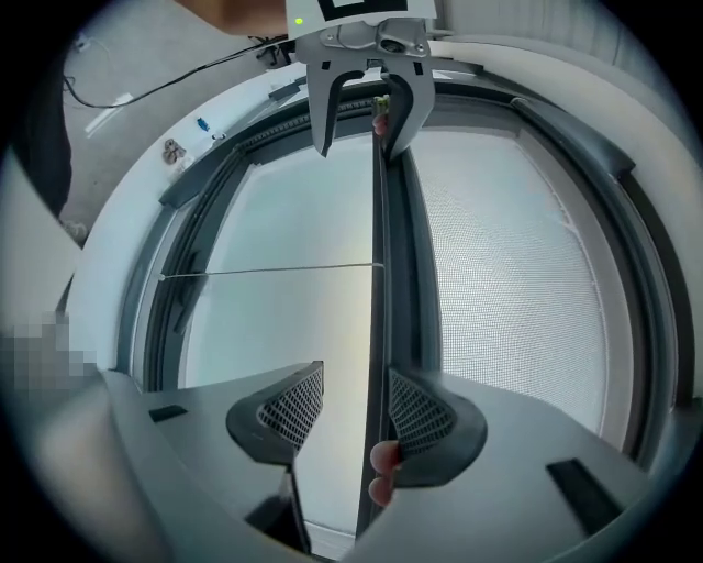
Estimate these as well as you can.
Between the point at [307, 284] and the point at [320, 359], what's closest to the camera? Answer: Going with the point at [320, 359].
closest to cam between the point at [247, 328] and the point at [459, 277]? Answer: Closer: the point at [459, 277]
which is deeper the point at [324, 159] or the point at [268, 335] Answer: The point at [324, 159], it's more distant.
What's the depth of the point at [238, 367] in this frame? Answer: Estimated at 0.206 m.
Find the real distance, not the image one, between the point at [268, 335] and the point at [320, 359]. Answer: Just about 0.086 m.
what is distance between the point at [238, 367] and the point at [307, 284] Answer: Close to 0.170 m.
What's the straight distance from the point at [459, 277] over to the point at [247, 328]? Answer: About 0.306 m.
